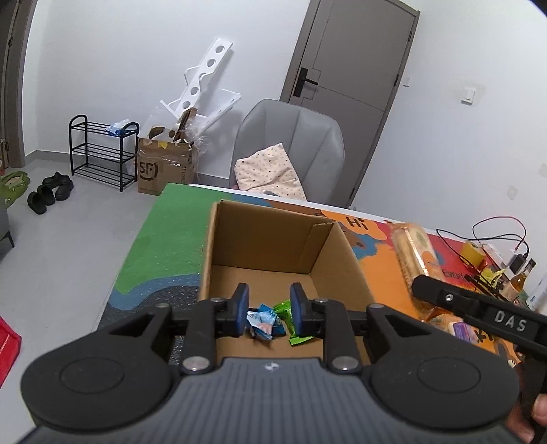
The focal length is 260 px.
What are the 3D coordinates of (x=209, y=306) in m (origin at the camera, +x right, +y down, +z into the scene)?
(-0.024, 0.031, 0.095)

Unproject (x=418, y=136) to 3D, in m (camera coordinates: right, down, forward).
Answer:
(0.978, -0.609, 1.406)

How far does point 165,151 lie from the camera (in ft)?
5.09

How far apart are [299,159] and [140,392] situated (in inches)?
44.35

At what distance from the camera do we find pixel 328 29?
4.636 feet

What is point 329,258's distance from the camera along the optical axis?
32.3 cm

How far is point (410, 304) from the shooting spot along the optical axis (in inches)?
14.98

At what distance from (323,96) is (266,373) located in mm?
2007

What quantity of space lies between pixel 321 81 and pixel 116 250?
1789mm

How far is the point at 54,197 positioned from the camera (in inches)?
52.43

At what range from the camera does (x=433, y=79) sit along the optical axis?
1234 millimetres

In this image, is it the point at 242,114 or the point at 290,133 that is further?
the point at 242,114

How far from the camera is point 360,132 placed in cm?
189.9

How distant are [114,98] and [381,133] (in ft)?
7.24

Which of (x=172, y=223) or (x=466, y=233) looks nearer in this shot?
(x=172, y=223)

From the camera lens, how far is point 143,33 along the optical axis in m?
1.30

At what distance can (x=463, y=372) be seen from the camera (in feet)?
0.15

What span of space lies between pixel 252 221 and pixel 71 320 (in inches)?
42.69

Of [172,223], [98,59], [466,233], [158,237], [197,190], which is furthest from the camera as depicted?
[98,59]

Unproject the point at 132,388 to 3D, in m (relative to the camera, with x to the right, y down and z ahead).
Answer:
(-0.033, 0.037, 0.045)

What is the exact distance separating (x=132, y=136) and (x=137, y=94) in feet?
1.17

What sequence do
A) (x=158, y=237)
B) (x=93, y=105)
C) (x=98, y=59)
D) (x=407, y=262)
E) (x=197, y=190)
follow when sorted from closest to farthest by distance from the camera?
(x=407, y=262), (x=158, y=237), (x=197, y=190), (x=98, y=59), (x=93, y=105)

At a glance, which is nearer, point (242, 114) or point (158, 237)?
point (158, 237)
